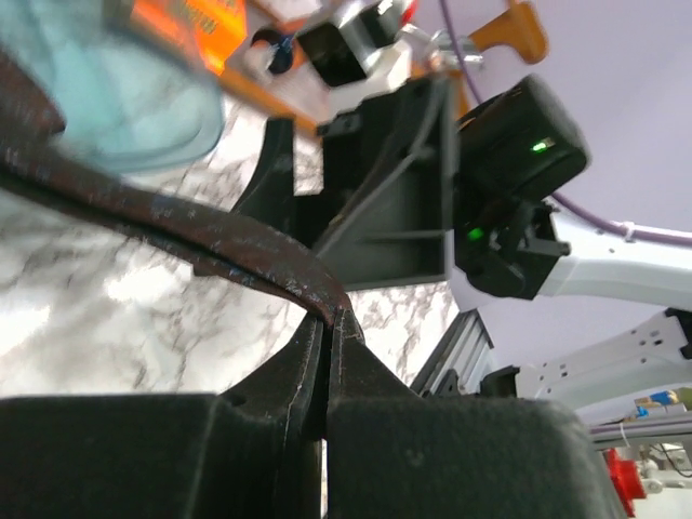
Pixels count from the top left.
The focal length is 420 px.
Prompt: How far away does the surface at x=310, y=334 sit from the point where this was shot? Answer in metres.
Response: about 0.114 metres

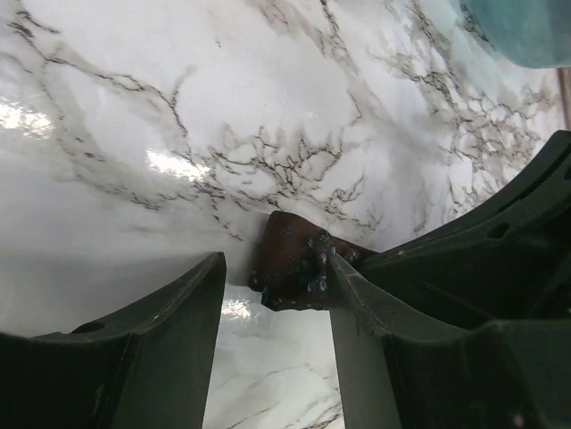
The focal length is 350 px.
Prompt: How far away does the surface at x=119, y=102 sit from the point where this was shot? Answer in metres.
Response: about 0.122 metres

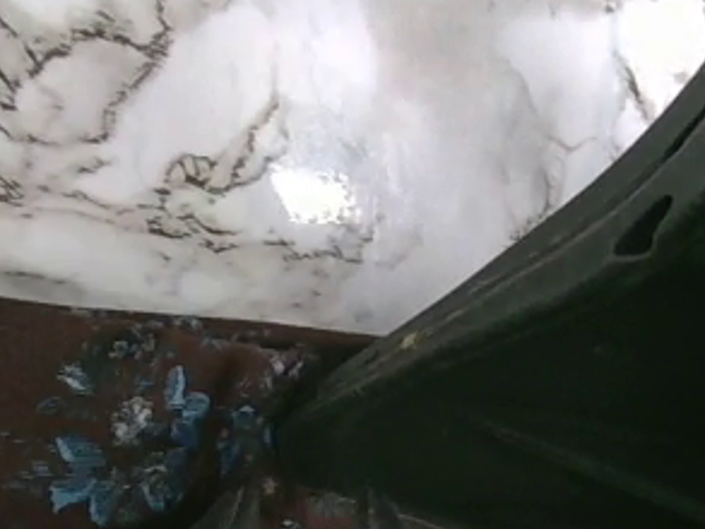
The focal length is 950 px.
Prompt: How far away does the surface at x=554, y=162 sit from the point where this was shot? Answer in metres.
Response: about 0.228 metres

